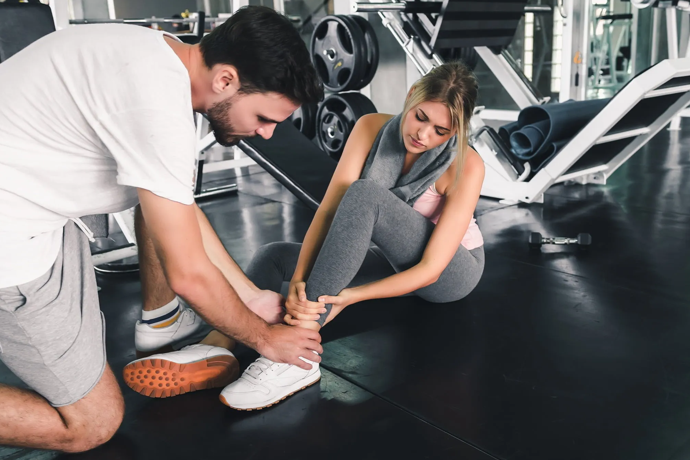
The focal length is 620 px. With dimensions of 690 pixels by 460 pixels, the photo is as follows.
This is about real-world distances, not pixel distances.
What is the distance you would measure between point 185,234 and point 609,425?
957 millimetres

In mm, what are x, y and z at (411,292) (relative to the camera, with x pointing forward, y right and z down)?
(1786, 193, 181)

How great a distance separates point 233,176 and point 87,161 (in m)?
3.16

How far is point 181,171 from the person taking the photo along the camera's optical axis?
103 cm

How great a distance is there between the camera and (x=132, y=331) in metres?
1.87

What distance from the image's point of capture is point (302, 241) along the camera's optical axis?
2.70 metres

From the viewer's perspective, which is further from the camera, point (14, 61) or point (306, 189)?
point (306, 189)

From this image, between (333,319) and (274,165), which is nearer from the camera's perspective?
(333,319)

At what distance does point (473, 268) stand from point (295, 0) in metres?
7.18

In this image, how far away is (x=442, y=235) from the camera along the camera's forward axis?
1600 millimetres

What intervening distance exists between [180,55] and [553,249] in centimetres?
179

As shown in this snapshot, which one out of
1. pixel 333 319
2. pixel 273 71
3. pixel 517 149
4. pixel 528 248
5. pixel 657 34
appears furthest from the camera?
pixel 657 34

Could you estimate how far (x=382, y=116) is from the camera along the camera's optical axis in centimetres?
187

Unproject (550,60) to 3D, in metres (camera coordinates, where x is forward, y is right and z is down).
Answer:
(5.29, 1.77, -1.46)

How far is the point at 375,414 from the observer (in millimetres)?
1383

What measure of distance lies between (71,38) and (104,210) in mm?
325

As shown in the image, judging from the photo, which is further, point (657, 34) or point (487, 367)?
point (657, 34)

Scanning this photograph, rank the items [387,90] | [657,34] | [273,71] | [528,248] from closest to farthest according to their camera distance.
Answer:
1. [273,71]
2. [528,248]
3. [387,90]
4. [657,34]

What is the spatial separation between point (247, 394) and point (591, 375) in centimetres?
84

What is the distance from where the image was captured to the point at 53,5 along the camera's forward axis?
241 centimetres

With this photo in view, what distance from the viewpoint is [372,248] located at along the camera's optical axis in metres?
1.91

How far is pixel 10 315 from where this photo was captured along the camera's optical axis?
3.75 ft

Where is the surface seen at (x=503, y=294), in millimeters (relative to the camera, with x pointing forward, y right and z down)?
(2026, 524, 213)
